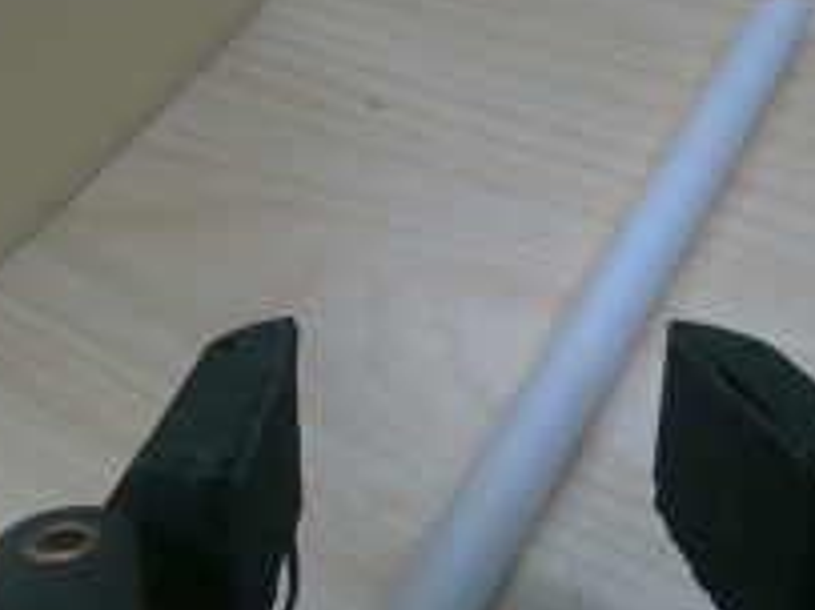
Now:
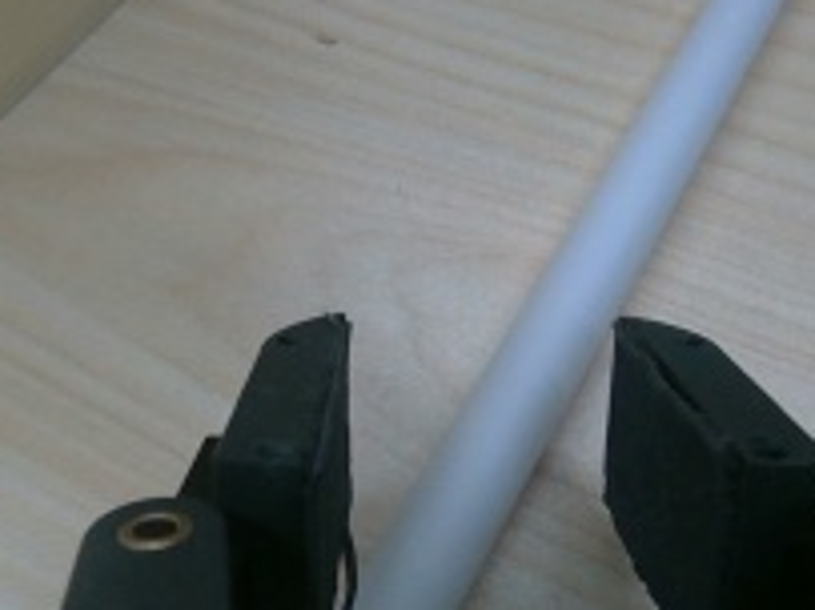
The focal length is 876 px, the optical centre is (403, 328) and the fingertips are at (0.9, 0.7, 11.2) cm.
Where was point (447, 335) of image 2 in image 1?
[482, 357]
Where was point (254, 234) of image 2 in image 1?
[316, 271]
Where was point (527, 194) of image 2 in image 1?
[552, 237]
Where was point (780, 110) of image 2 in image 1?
[774, 164]
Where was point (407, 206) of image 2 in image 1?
[447, 247]
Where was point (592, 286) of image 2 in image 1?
[613, 314]
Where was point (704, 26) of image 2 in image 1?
[711, 90]
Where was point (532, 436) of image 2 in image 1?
[559, 444]
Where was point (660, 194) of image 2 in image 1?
[666, 237]
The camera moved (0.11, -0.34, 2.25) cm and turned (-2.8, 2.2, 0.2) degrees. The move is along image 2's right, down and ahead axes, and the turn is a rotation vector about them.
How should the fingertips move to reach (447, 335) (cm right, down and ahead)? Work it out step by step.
Same point in image 1: (482, 357)
Lens distortion: small
With the camera's turn undone = (482, 357) rotated by (2.8, -2.2, -0.2) degrees = (448, 314)
Disparity in y = 314 - 335 = -21 px
Pixels from centre = 314 - 328 = -14 px
Depth = (focal length * move down - pixels from centre * move ahead) / disparity = (876 * (-0.34) - (-14) * 2.25) / (-21) = (-297.84 - (-31.5)) / (-21) = -266.34 / (-21) = 12.7 cm
Right of the camera = (x - centre x) * depth / focal length = (447 - 403) * 12.7 / 876 = 0.6 cm
Down from the camera = (y - centre y) * depth / focal length = (335 - 328) * 12.7 / 876 = 0.1 cm
Offset = (right, down, depth) - fingertips = (0.6, 0.1, 12.7) - (0.9, 0.7, 11.2) = (-0.3, -0.6, 1.5) cm
Would closing now pinch that exact spot? no
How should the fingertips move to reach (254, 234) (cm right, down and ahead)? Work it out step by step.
Same point in image 1: (316, 271)
Lens distortion: small
With the camera's turn undone = (316, 271) rotated by (2.8, -2.2, -0.2) degrees = (281, 228)
Disparity in x = 281 - 254 = 27 px
Pixels from centre = 281 - 403 = -122 px
Depth = (focal length * move right - pixels from centre * move ahead) / disparity = (876 * 0.11 - (-122) * 2.25) / 27 = (96.36 - (-274.5)) / 27 = 370.86 / 27 = 13.7 cm
Right of the camera = (x - centre x) * depth / focal length = (254 - 403) * 13.7 / 876 = -2.3 cm
Down from the camera = (y - centre y) * depth / focal length = (234 - 328) * 13.7 / 876 = -1.5 cm
Offset = (right, down, depth) - fingertips = (-2.3, -1.5, 13.7) - (0.9, 0.7, 11.2) = (-3.2, -2.2, 2.5) cm
Would closing now pinch that exact spot? no
